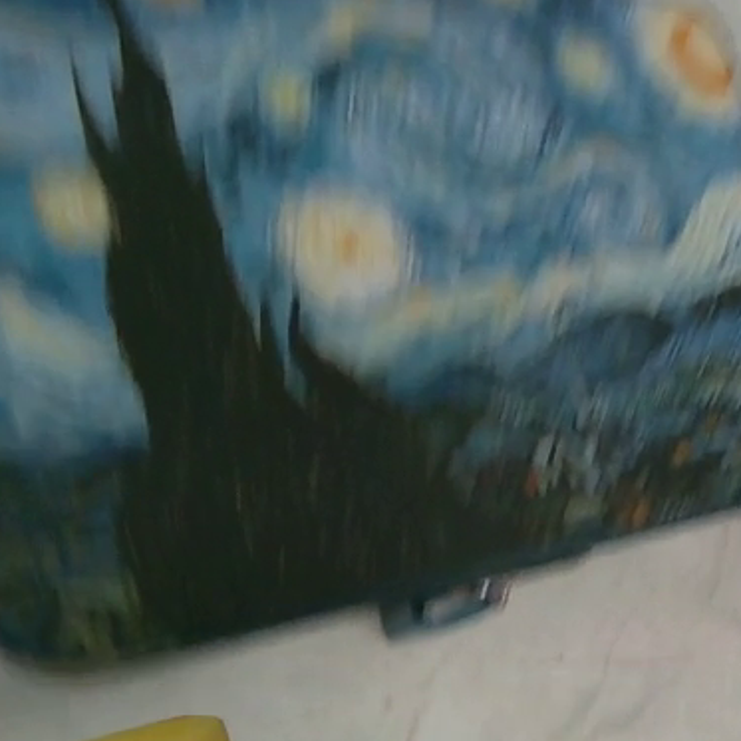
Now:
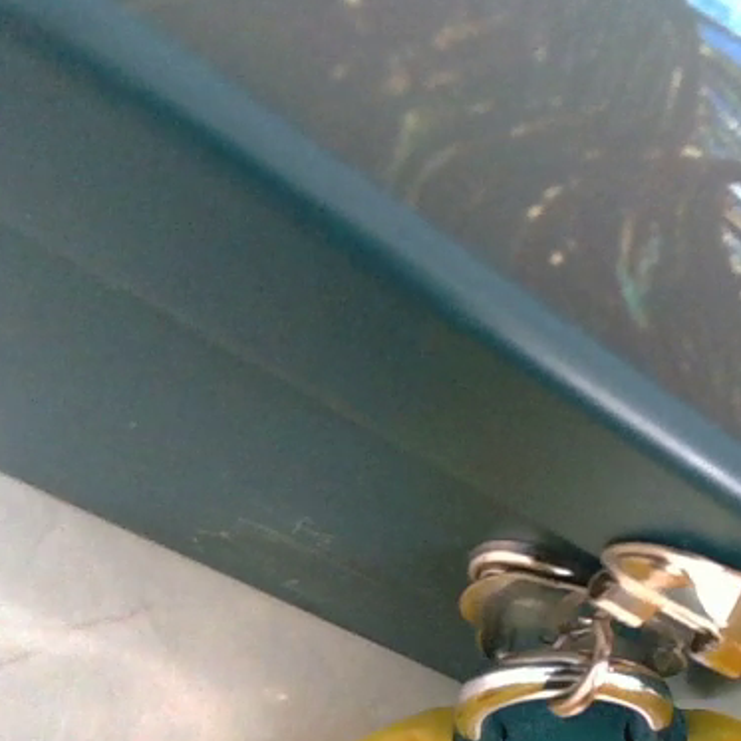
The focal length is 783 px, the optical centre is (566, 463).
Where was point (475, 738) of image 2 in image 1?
moved
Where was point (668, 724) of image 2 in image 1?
moved
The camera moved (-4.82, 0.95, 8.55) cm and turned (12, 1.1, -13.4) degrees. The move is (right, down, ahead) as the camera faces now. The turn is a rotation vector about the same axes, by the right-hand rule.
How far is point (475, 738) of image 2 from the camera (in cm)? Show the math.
Same point in image 1: it moved, so can't triangulate
Depth by eye ≈ 7.8 cm
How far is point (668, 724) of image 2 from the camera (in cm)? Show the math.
Same point in image 1: it moved, so can't triangulate
Depth by eye ≈ 8.0 cm
